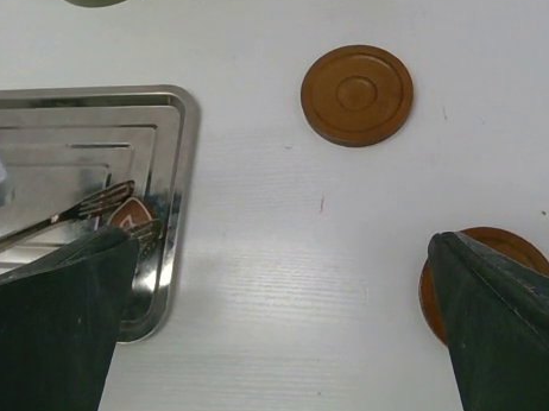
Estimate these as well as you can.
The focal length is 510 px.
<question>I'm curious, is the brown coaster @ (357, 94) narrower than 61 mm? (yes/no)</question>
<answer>no</answer>
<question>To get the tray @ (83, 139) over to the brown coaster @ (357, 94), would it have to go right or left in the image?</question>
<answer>right</answer>
